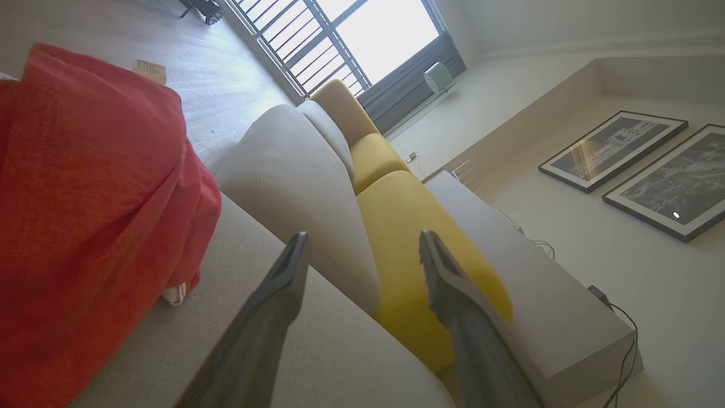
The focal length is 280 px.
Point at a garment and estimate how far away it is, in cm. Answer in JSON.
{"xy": [85, 199], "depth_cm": 16.4}
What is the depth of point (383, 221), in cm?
124.3
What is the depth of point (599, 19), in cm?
176.3
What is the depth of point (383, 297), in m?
0.893
